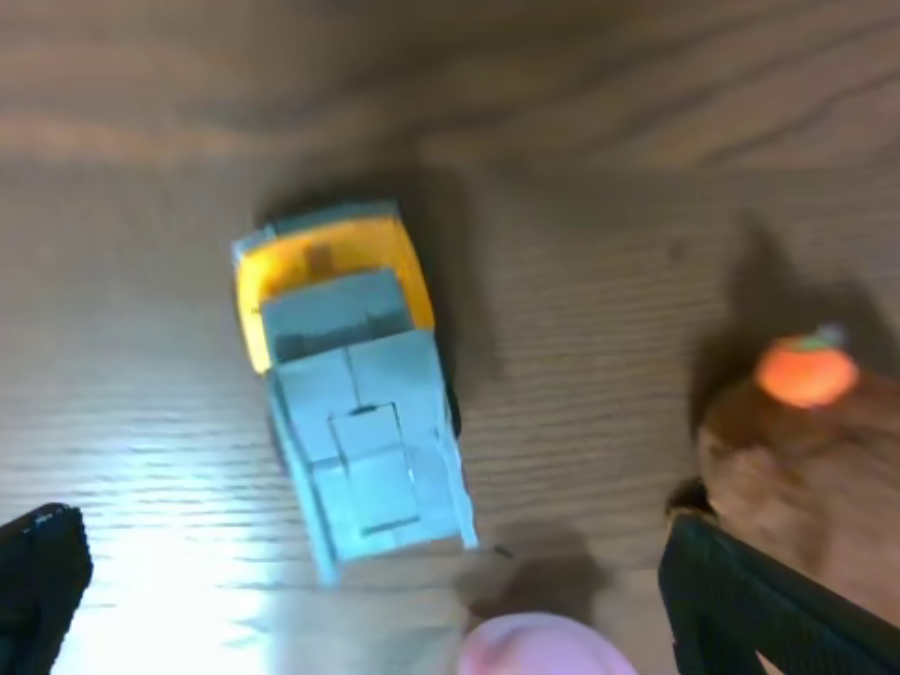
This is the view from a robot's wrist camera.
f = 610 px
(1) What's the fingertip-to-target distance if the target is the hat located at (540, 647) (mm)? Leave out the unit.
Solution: 176
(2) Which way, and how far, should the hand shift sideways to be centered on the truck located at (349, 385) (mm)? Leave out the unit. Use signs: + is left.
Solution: +4
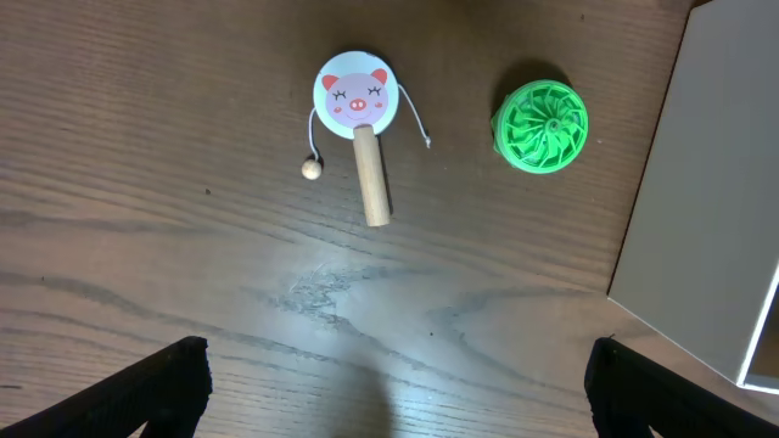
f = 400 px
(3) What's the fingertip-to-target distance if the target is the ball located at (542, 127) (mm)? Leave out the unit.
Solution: 170
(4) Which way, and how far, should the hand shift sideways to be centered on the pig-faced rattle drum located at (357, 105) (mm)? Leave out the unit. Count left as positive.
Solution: +20
